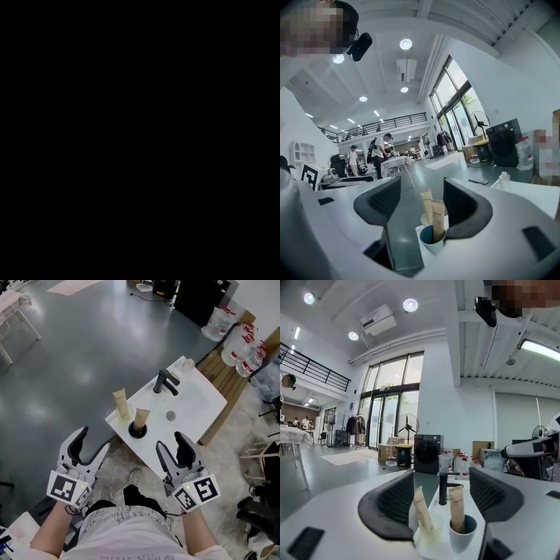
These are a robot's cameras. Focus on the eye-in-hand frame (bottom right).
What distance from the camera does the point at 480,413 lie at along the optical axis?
229.4 centimetres

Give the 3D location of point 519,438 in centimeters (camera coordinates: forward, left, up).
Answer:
(180.4, -284.0, -54.2)

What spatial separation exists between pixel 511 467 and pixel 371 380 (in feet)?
21.418

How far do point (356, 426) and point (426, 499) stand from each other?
3.924 m

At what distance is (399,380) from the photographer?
3.959 metres

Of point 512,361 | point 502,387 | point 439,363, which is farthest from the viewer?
point 439,363

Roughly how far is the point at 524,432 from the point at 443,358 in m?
3.669

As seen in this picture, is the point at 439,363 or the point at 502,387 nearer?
the point at 502,387

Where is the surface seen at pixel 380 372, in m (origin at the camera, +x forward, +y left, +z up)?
(4.606, 2.086, 2.385)

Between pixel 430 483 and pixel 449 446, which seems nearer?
pixel 430 483

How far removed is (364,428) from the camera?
406.5 centimetres

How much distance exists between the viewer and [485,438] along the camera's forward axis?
2138mm

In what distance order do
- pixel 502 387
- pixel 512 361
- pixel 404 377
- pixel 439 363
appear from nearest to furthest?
pixel 512 361, pixel 502 387, pixel 439 363, pixel 404 377

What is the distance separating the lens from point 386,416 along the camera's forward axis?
3881 mm

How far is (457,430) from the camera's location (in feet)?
8.119

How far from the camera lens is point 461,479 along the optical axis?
1.430m

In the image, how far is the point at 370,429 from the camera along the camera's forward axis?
4157mm

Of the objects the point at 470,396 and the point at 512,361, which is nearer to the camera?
the point at 512,361

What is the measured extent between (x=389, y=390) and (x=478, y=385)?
3380 millimetres

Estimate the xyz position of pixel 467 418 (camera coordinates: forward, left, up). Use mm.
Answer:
(2417, -1305, 44)

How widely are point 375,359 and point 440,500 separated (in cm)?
597.5

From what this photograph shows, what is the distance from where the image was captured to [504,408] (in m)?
2.119

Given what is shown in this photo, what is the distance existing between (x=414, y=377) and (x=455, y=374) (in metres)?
2.011
